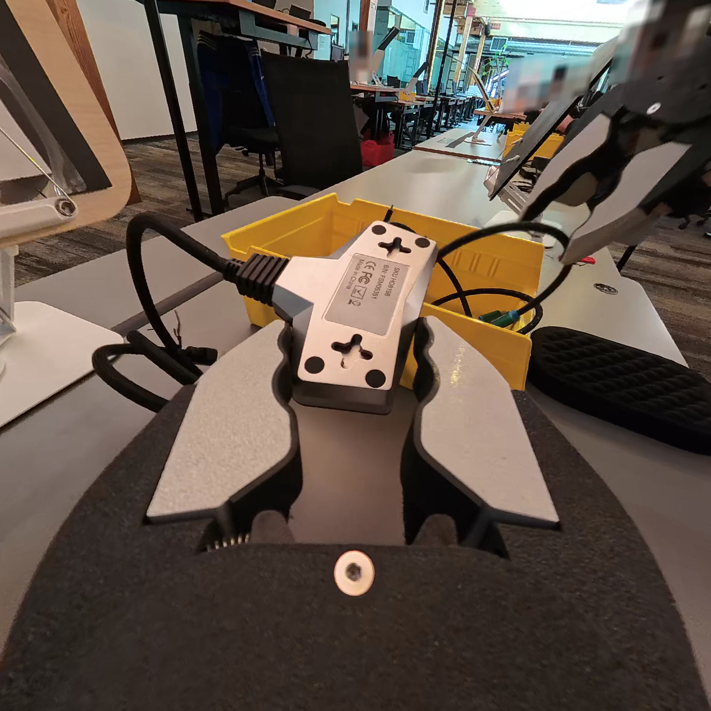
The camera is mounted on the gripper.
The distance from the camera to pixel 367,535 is 21.6 cm.
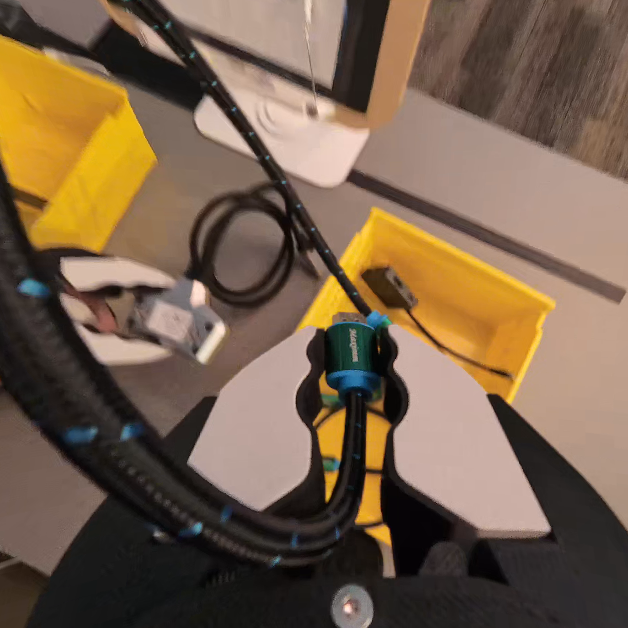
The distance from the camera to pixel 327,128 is 54.5 cm.
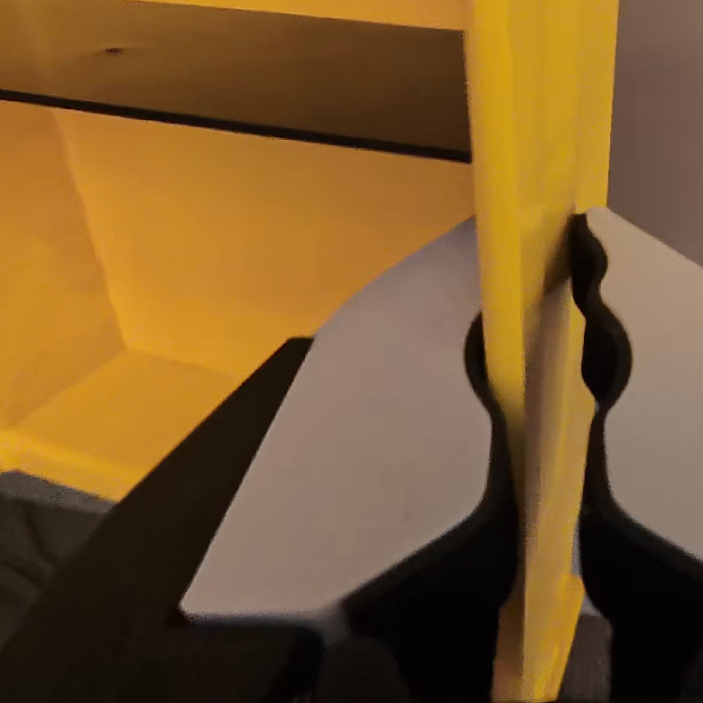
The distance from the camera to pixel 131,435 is 25.4 cm.
